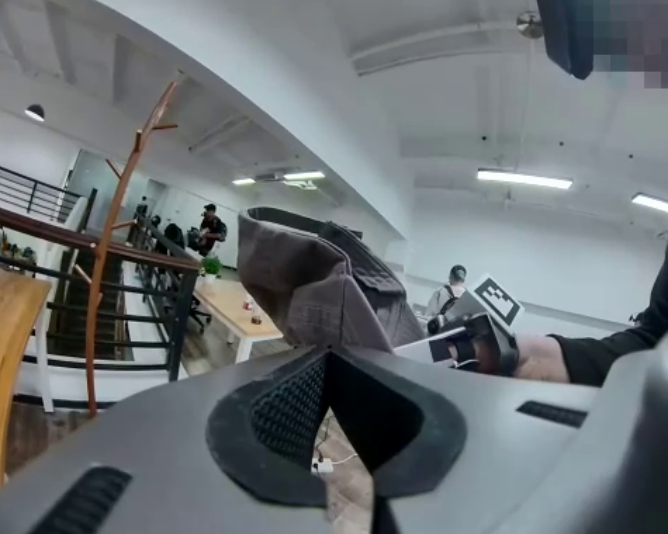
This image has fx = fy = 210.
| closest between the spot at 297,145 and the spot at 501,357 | the spot at 501,357 |
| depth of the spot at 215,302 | 1.4 meters |
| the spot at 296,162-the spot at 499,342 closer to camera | the spot at 499,342 |
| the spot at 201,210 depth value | 4.5 meters |
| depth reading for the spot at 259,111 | 1.2 meters |
